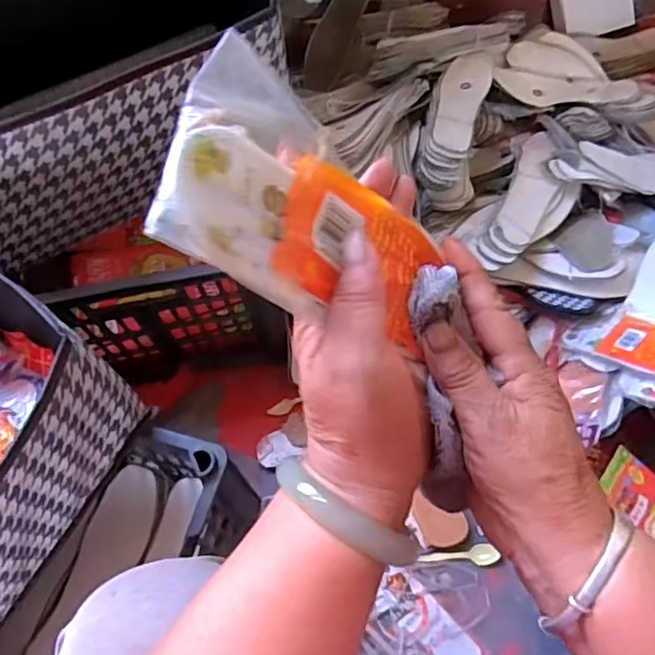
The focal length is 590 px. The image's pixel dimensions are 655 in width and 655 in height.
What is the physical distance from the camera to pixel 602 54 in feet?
3.80

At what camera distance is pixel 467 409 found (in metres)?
0.27

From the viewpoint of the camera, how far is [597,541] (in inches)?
9.89

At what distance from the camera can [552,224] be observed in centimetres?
80.6

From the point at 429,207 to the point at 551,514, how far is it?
0.64 meters

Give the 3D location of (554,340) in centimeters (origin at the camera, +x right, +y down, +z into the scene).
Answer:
(30.2, 1.7, 78.7)

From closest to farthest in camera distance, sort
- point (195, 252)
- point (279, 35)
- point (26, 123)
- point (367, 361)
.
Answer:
point (195, 252) → point (367, 361) → point (26, 123) → point (279, 35)

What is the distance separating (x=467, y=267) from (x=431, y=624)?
22.73 inches

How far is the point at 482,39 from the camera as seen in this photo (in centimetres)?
91.0

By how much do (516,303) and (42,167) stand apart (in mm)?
604

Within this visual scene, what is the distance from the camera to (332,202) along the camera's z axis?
25.6 cm

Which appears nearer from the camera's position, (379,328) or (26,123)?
(379,328)

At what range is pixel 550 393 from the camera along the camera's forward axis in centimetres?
26.9

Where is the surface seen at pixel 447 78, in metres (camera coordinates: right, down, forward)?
(0.181, -0.374, 0.891)

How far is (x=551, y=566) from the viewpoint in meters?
0.25

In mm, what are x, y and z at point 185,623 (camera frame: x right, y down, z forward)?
(-62, 130, 260)

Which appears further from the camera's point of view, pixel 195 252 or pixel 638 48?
pixel 638 48

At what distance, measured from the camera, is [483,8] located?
3.818 ft

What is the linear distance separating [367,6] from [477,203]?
439 mm

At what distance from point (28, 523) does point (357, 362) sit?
0.36m

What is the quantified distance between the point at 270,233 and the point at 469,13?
1.14 metres

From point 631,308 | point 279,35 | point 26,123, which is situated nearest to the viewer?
point 26,123

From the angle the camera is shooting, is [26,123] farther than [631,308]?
No
